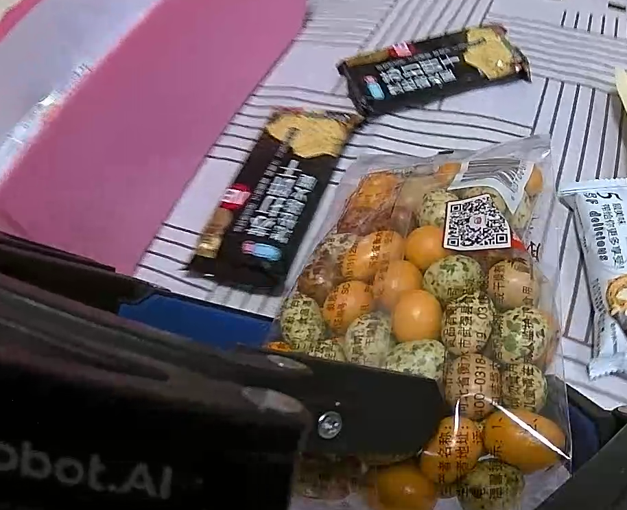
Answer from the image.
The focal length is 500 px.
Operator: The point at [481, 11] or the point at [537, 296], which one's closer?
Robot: point at [537, 296]
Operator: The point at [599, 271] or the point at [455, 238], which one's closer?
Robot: point at [455, 238]
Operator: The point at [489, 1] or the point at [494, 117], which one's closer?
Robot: point at [494, 117]
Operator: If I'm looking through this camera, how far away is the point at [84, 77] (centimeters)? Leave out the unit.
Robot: 21.8
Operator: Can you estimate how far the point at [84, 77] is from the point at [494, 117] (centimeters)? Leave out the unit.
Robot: 22.7
